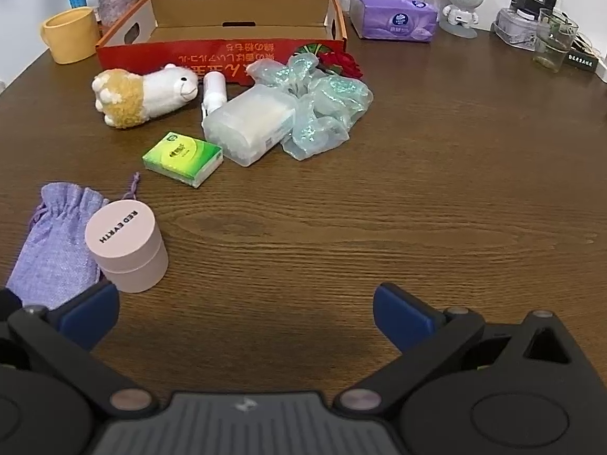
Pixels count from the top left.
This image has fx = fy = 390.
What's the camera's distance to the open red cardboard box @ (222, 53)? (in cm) 46.9 centimeters
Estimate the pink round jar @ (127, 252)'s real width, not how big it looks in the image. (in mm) 53 millimeters
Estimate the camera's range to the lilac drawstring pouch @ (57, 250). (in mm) 294 millimeters
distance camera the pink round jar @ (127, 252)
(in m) 0.261 meters
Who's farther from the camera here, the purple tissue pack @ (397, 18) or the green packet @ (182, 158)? the purple tissue pack
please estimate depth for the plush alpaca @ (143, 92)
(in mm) 426 millimeters
